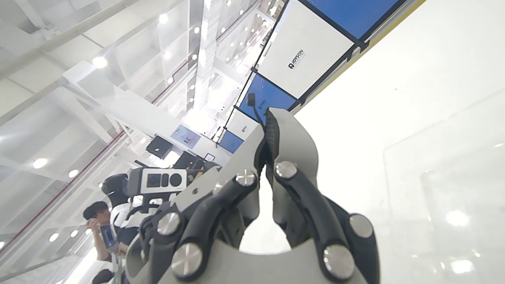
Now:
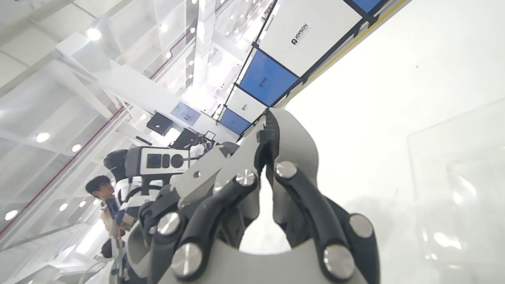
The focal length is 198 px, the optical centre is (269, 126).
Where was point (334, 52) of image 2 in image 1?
[330, 75]
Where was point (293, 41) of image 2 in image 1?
[290, 66]
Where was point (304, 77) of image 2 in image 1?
[302, 99]
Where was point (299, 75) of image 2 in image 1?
[297, 97]
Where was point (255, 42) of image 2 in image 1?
[254, 67]
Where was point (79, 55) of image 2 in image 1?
[84, 82]
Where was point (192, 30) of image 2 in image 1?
[194, 57]
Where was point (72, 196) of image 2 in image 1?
[64, 226]
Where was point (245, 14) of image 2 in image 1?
[245, 42]
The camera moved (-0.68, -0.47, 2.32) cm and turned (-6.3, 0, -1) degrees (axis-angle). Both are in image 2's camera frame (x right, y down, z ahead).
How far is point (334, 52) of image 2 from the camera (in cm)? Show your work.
In image 1: (330, 75)
Lens distortion: small
With the camera's turn undone = (330, 75) rotated by (6.3, 0, 1) degrees = (333, 52)
Disparity in x = 333 - 334 = -1 px, too small to triangulate
Depth by eye: about 242.0 cm
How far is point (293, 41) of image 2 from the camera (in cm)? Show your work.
In image 1: (290, 66)
Lens distortion: small
With the camera's turn undone = (290, 66) rotated by (6.3, 0, 1) degrees = (292, 42)
Disparity in x = 292 - 293 = -1 px, too small to triangulate
Depth by eye: about 251.4 cm
